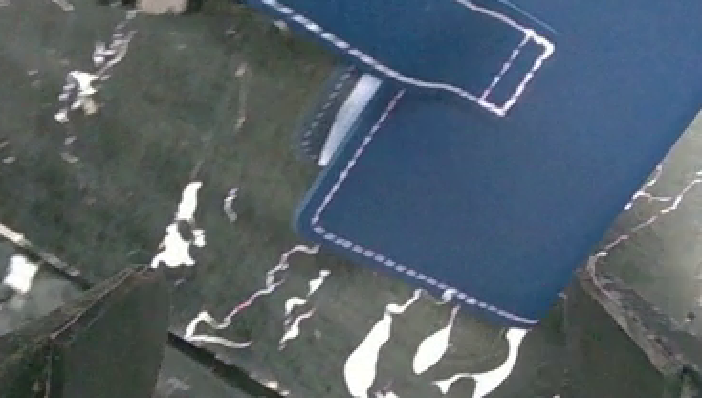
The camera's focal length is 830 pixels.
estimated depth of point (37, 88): 24.4 centimeters
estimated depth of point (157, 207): 24.3 centimeters
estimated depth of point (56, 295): 25.9 centimeters
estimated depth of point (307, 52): 22.2 centimeters
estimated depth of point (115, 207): 24.6 centimeters
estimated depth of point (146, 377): 14.1 centimeters
